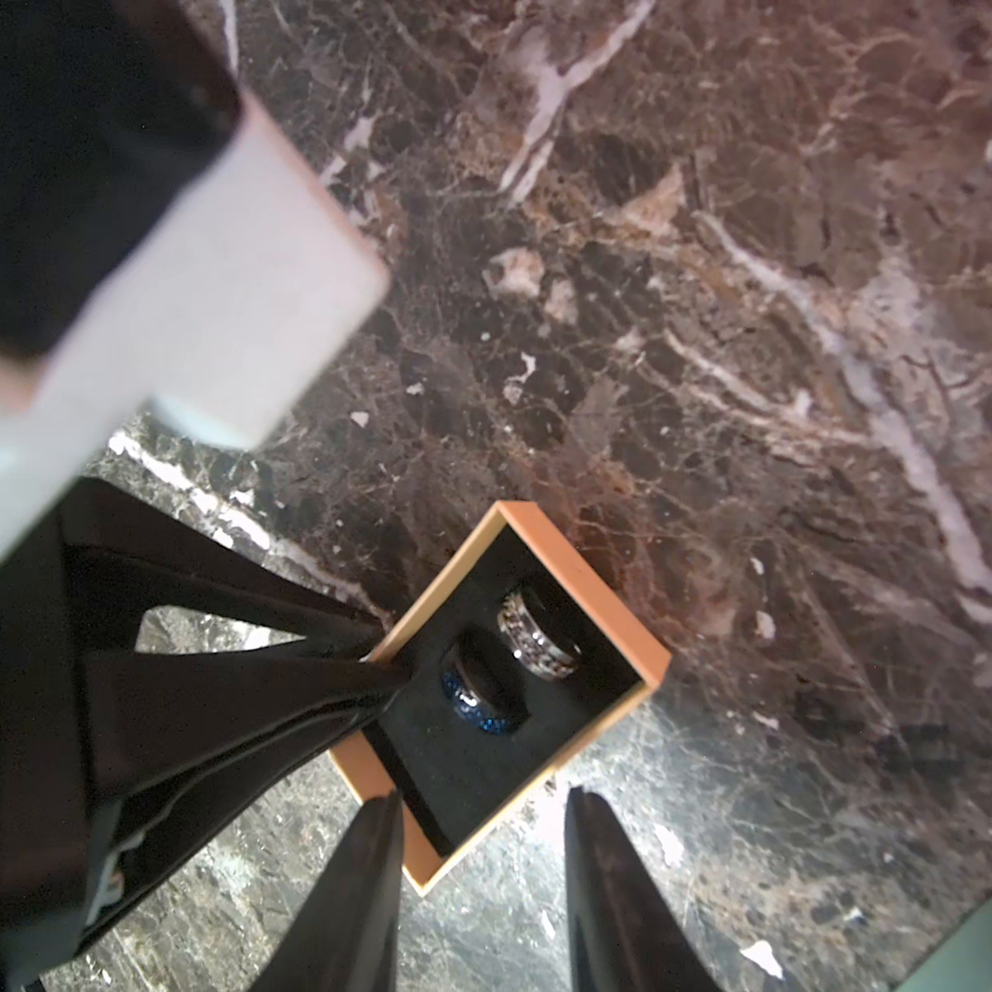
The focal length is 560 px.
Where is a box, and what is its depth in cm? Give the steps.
Location: (462, 773)
Endpoints: (403, 617), (547, 776)
Apparent span = √((547 - 403)² + (776 - 617)²) = 215 px
Real span ≈ 5.2 cm
Distance from the camera = focal length × real span / apparent span = 560 × 5.2 / 215 = 13.5 cm
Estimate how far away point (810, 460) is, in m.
0.118
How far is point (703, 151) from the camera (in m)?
0.125
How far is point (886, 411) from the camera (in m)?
0.112
